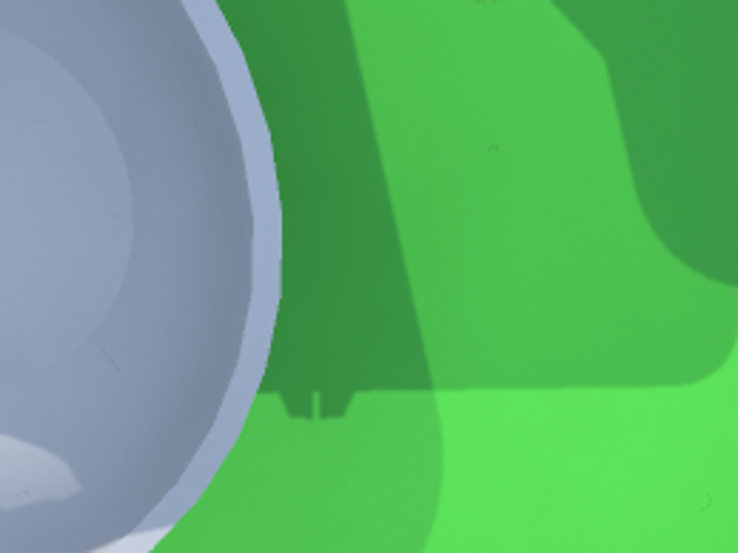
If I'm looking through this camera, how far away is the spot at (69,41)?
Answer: ~0.123 meters
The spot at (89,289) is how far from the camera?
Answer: ~0.130 meters
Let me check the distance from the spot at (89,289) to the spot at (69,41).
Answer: ~0.032 meters
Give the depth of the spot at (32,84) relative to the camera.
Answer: ~0.126 meters
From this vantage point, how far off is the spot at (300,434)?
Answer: ~0.138 meters
